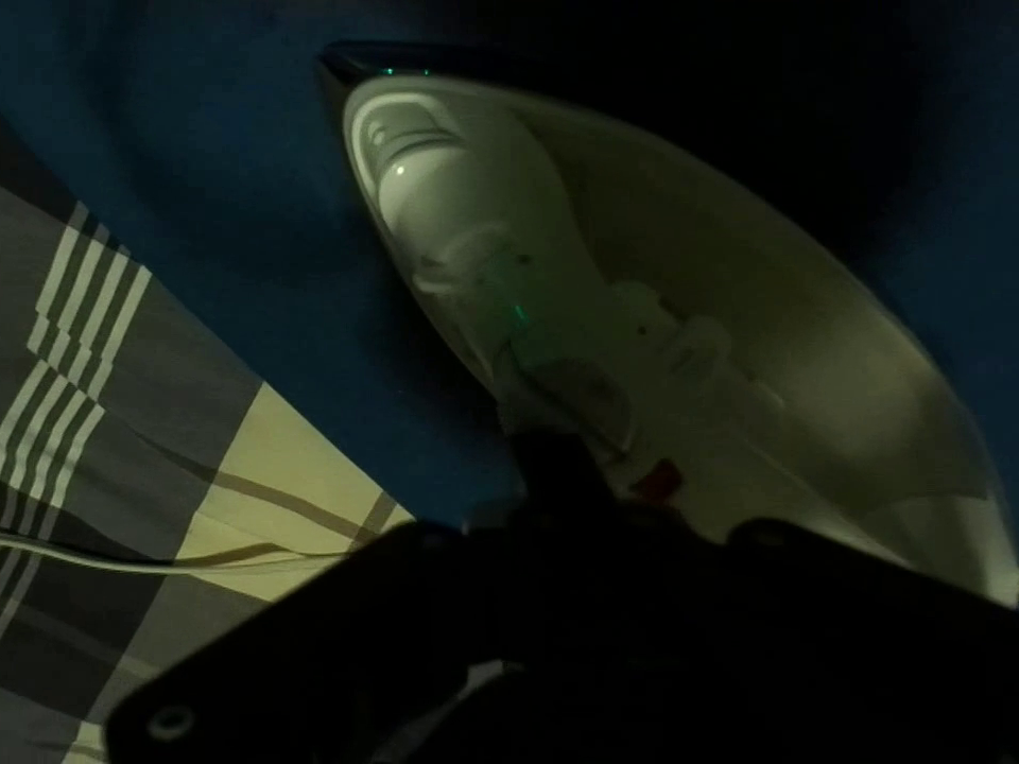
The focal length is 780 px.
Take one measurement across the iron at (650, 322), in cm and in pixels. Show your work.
Physical size ≈ 22.0 cm
Opposite edges: (347, 150), (1004, 523)
Size in the image = √((1004 - 347)² + (523 - 150)²) = 755 px
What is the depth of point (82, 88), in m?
0.278
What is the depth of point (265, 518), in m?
0.380
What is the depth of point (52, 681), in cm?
44.7
